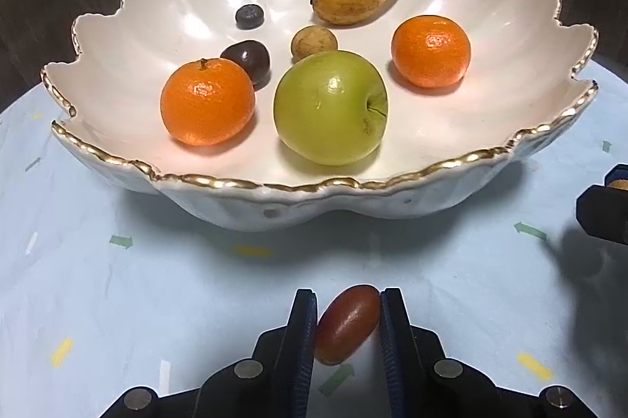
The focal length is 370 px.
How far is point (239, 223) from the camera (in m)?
0.103
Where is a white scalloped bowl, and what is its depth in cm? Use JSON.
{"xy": [519, 95], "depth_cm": 16.8}
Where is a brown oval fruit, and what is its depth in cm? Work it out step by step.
Location: (349, 319)
Edge pixels: (327, 308), (365, 339)
Span in pixels = sqrt((365 - 327)^2 + (339 - 308)^2) = 49 px
Physical span: about 1.6 cm
Depth = focal length * physical span / span in pixels = 370 * 1.6 / 49 = 12.1 cm
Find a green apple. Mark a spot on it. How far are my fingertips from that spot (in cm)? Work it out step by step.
Where the fingertips would meet: at (346, 301), depth: about 13.1 cm
Green apple: at (333, 97), depth: about 13.3 cm
Ahead = object depth - fingertip depth = 13.3 - 13.1 = 0.2 cm
Right of the fingertips: about -0.5 cm
Down from the fingertips: about -7.5 cm
Distance = sqrt(ahead^2 + right^2 + down^2) = sqrt(0.2^2 + (-0.5)^2 + (-7.5)^2) = 7.5 cm
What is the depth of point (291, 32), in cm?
24.6
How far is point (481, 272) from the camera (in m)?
0.139
